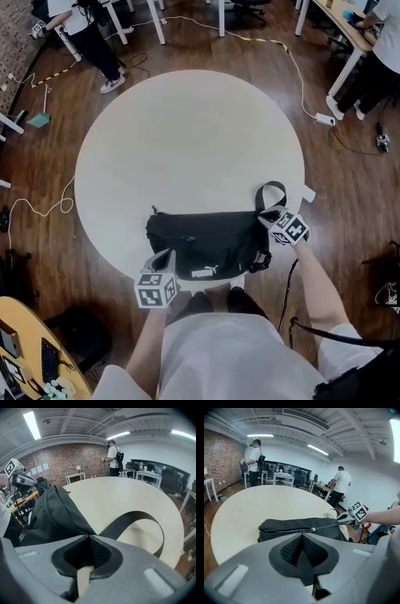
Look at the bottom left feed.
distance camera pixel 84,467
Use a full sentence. The estimated depth of pixel 84,467 from the camera is 272 centimetres.
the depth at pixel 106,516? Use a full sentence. In this image, the depth of pixel 106,516 is roughly 18 centimetres.
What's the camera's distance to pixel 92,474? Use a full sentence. In this image, the depth of pixel 92,474 is roughly 320 centimetres.
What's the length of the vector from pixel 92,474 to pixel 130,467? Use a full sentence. Pixel 92,474 and pixel 130,467 sit about 238 centimetres from each other.
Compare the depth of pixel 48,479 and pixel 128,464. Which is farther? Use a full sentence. Of pixel 48,479 and pixel 128,464, the camera is farther from pixel 128,464.
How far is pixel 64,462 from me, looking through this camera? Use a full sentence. Seen from the camera, pixel 64,462 lies at a depth of 201 centimetres.
